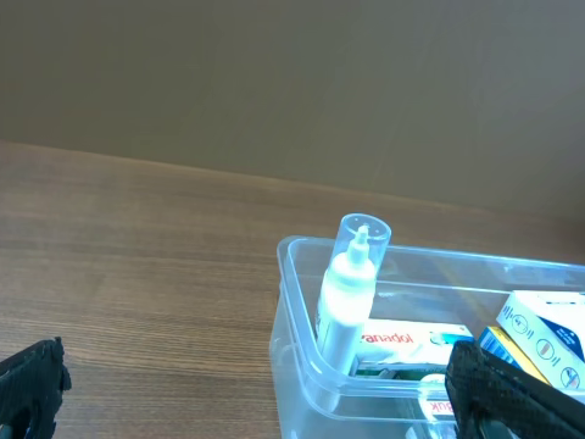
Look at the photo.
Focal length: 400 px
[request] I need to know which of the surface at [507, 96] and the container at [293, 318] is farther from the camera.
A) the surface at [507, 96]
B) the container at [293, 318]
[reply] A
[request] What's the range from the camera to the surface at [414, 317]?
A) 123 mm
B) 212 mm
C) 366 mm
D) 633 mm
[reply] C
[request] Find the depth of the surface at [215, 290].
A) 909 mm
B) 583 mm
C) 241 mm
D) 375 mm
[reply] D
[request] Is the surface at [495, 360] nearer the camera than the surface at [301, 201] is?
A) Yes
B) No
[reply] A
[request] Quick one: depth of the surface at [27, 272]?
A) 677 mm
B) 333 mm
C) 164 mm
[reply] B
